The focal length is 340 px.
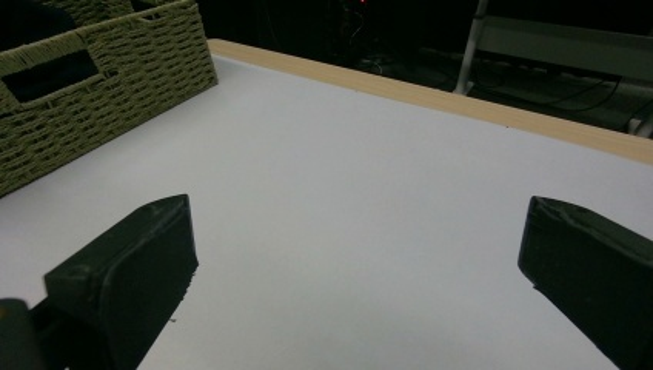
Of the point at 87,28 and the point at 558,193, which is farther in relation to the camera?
the point at 87,28

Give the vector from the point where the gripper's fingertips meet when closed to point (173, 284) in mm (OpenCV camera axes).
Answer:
(-43, 15, -39)

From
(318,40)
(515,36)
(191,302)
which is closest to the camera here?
(191,302)

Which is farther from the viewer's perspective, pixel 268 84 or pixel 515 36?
pixel 515 36

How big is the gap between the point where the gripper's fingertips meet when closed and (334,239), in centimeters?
17.6

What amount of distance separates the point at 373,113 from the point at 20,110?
0.370 meters

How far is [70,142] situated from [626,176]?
0.577 meters

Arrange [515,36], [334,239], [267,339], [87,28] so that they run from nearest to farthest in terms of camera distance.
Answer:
[267,339], [334,239], [87,28], [515,36]

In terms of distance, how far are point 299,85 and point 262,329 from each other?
355 mm

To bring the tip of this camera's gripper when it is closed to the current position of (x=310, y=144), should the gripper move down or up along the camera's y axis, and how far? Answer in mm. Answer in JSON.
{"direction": "up", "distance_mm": 53}

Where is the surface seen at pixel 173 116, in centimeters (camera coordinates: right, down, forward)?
(-19.9, -8.9, 43.4)

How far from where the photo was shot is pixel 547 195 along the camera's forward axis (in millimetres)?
315

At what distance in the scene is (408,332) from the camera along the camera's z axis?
226 mm

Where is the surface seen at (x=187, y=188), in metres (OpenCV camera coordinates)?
(-0.139, 0.004, 0.334)

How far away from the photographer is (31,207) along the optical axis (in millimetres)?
320

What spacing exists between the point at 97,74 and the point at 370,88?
0.345 m

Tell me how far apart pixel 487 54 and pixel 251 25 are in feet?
4.284

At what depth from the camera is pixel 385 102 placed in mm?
446

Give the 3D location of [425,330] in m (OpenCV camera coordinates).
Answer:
(0.068, 0.099, 0.226)

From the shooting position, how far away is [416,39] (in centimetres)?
173.7

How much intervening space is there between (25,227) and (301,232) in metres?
0.252

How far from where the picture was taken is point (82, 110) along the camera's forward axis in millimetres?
362

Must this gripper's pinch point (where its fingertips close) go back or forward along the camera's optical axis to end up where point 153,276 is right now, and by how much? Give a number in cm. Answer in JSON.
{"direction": "back", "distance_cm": 4.7}

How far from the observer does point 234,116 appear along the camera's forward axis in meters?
0.431

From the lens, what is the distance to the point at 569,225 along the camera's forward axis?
73mm

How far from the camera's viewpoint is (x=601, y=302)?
6.8 centimetres

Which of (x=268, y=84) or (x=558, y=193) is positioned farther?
(x=268, y=84)
